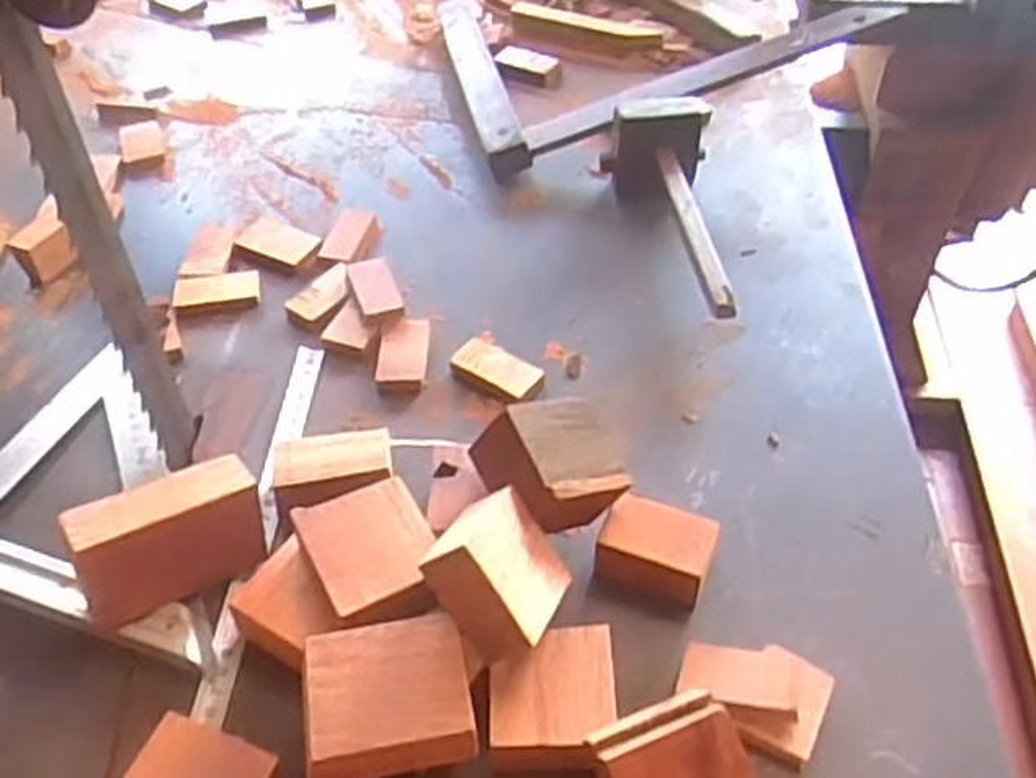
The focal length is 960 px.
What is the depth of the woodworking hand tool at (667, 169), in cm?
65.8
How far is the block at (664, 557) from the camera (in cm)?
48.7
